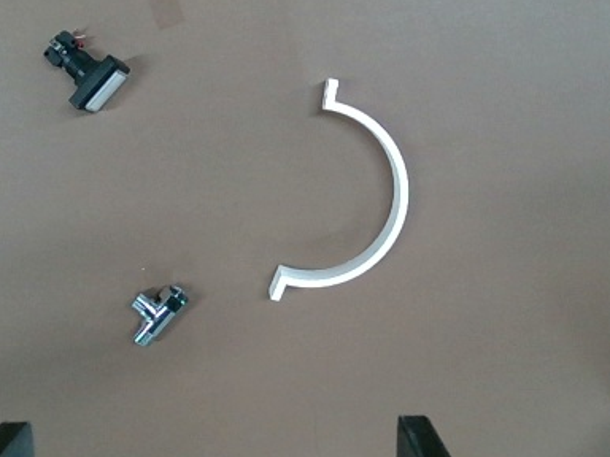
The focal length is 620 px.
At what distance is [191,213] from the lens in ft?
1.73

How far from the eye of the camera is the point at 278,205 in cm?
53.3

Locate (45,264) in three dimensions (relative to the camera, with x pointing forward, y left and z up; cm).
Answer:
(52.4, 22.8, -3.1)

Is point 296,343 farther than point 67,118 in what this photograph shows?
Yes

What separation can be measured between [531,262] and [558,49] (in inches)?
7.30

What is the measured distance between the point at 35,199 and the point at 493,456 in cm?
48.1

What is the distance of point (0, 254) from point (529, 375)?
1.604 ft

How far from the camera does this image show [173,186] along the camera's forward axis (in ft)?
1.71

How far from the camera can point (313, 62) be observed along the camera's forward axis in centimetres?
51.1

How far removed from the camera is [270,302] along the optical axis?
55.0 centimetres

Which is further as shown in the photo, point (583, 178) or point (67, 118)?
point (583, 178)

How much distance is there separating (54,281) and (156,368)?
12.0 cm

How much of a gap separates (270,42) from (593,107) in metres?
0.28

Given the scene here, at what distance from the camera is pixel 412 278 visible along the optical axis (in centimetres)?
55.8

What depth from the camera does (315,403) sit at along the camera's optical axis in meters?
0.57

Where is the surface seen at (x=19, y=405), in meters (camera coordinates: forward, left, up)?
(0.547, 0.260, -0.162)

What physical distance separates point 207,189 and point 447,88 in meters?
0.22

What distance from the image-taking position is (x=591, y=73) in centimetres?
53.6

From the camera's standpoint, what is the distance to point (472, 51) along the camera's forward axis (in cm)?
52.2

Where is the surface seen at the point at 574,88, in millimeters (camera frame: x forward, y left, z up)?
(537, -229, 120)

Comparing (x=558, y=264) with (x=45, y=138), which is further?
(x=558, y=264)
